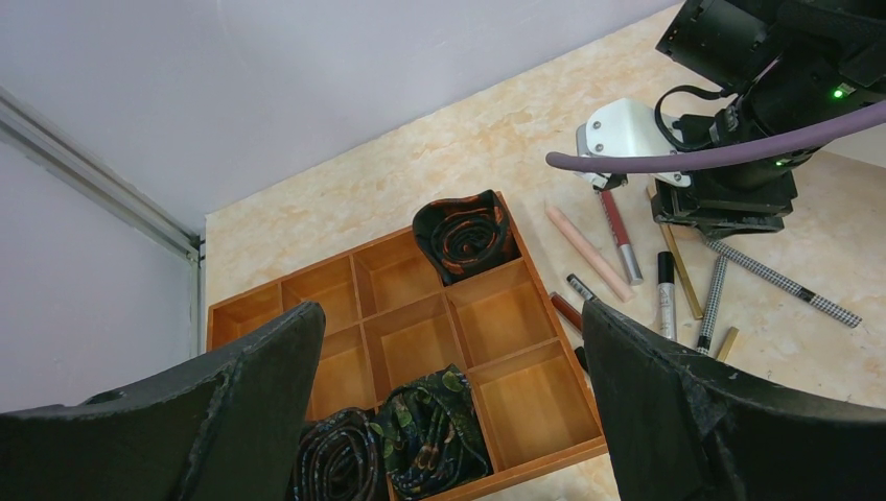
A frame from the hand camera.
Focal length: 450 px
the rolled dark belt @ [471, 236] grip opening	9 cm
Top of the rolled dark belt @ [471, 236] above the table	7 cm
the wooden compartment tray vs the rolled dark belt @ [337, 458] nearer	the rolled dark belt
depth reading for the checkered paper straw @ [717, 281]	41 cm
